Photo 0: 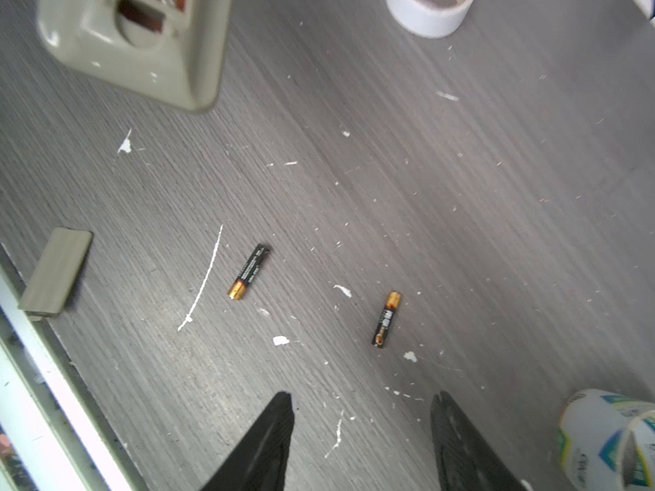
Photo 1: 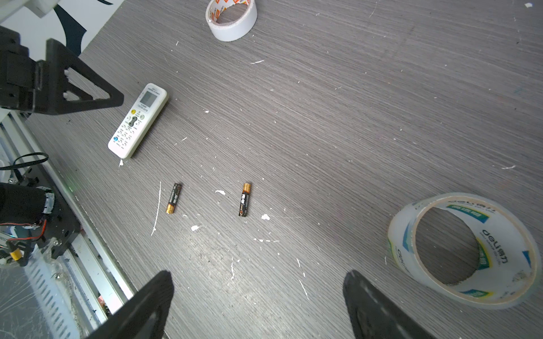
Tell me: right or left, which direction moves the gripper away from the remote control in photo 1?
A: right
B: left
A: right
